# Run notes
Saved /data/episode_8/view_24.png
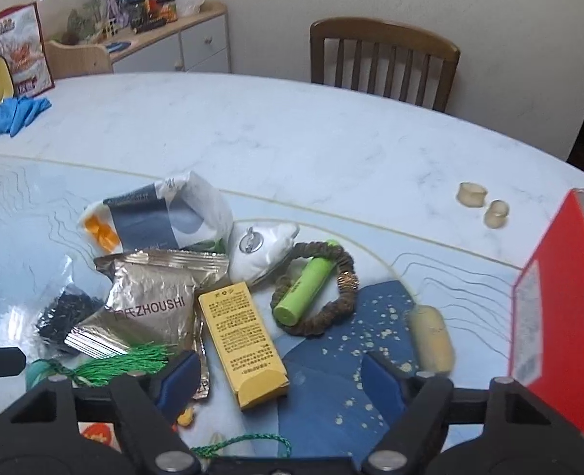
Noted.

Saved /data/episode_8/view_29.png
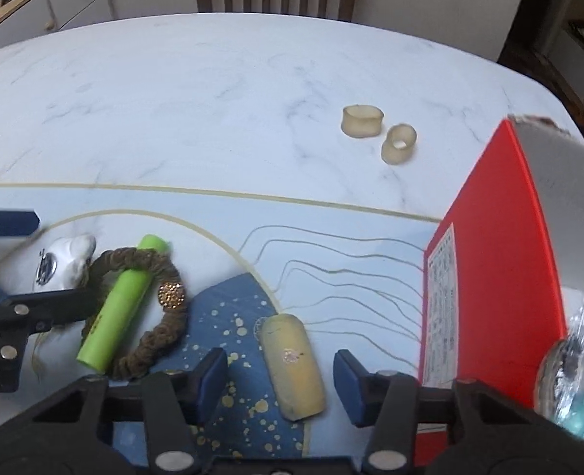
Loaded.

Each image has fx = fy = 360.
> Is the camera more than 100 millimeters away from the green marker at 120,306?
yep
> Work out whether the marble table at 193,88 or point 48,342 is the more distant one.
the marble table at 193,88
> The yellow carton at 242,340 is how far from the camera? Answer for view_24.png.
about 199 millimeters
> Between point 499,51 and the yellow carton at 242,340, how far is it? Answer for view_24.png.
about 1193 millimeters
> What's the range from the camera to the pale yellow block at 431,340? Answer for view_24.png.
about 218 millimeters
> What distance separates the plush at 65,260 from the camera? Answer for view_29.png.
about 164 millimeters
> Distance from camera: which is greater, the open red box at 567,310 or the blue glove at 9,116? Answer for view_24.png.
the blue glove
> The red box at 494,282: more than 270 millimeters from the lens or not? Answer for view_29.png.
nope
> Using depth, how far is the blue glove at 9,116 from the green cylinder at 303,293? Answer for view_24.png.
about 657 millimeters
